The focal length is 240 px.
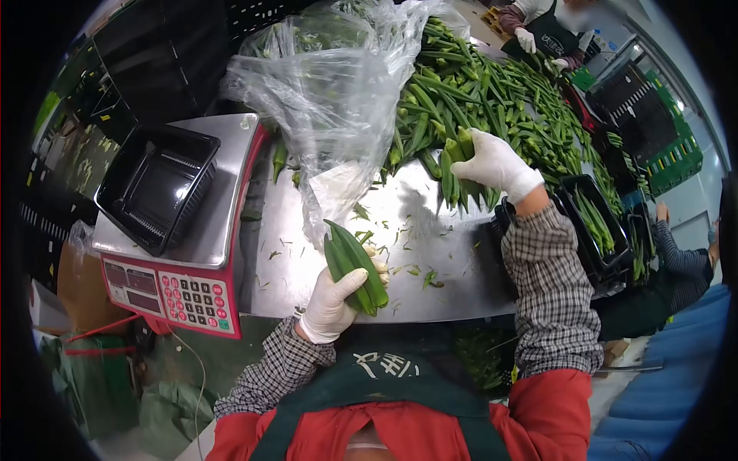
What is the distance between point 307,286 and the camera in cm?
32.4

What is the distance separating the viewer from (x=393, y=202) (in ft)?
1.301

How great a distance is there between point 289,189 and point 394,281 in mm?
225

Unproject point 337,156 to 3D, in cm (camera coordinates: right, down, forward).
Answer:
(-6.2, -11.7, 34.7)

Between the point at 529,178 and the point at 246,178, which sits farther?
the point at 246,178

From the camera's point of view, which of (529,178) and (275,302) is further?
(275,302)

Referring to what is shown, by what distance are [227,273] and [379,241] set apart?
8.88 inches

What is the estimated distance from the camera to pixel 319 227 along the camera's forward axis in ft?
1.042

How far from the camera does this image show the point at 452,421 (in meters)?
0.160

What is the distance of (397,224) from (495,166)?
18.5cm

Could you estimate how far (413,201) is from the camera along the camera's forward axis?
40.2 cm

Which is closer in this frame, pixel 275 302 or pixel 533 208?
pixel 533 208

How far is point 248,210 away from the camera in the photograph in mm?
333

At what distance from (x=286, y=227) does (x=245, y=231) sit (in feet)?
0.228

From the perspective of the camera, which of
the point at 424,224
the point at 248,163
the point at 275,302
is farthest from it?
the point at 424,224

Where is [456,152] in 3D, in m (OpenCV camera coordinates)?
(0.110, -0.110, 0.302)

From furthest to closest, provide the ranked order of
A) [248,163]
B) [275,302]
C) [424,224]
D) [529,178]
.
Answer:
[424,224], [275,302], [248,163], [529,178]

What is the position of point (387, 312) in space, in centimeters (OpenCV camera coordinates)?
(1.5, 12.0, 34.0)

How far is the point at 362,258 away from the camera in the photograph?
280mm

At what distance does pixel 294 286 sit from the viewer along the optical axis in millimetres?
320

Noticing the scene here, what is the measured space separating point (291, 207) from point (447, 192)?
0.267 m

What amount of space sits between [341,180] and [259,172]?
14.5cm

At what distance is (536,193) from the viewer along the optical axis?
0.221 metres
